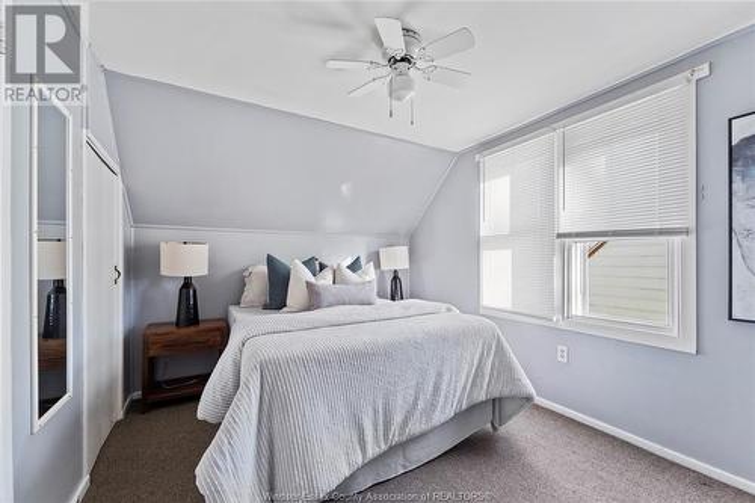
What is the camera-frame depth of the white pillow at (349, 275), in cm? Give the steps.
Edge pixels: (334, 273), (375, 272)
Actual size across the view ~ 39.8 cm
Apparent size = sqrt((375 - 334)**2 + (273 - 272)**2) = 41 px
Focal length ~ 320 px
Depth = focal length * actual size / apparent size = 320 * 39.8 / 41 = 310.6 cm
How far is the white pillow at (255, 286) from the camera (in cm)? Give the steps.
Edge pixels: (256, 264), (253, 307)
Actual size across the view ~ 40.7 cm
Apparent size = sqrt((256 - 253)**2 + (307 - 264)**2) = 43 px
Depth = focal length * actual size / apparent size = 320 * 40.7 / 43 = 302.9 cm
